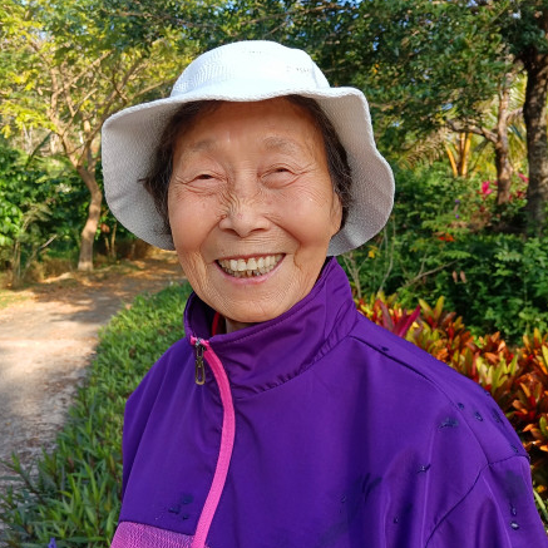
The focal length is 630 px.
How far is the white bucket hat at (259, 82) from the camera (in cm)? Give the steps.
Endpoints: (101, 164), (389, 164)
Actual size ~ 28.0 cm
Size in pixels = 389 - 101 = 288 px
Distance from the camera = focal length * actual size / size in pixels = 630 * 28.0 / 288 = 61.2 cm
